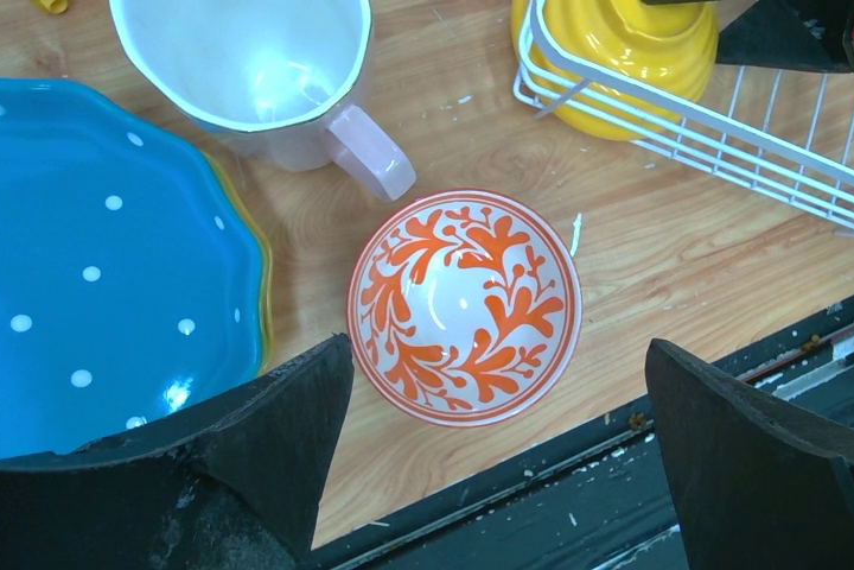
Input: In gripper-forward terms, how far away is the red-rimmed whitish cup at pixel (464, 296) from the tips? Give it in millimetres. Answer in a sentence.
Output: That'd be 99 millimetres.
Input: Should you shift left or right to be lined up with the yellow bowl at pixel (652, 42)? Answer in a sentence.
Output: Pretty sure it's right.
Input: how far is the yellow bowl at pixel (652, 42) in front of gripper along the direction its pointing
Give it in millimetres. Tell me briefly.
Output: 184 millimetres ahead.
Input: Could you work out how far sideways the hand has to go to line up with the red-rimmed whitish cup at pixel (464, 296)? Give it in millimetres. Tell me briefly.
Output: Looks like 21 millimetres to the left.
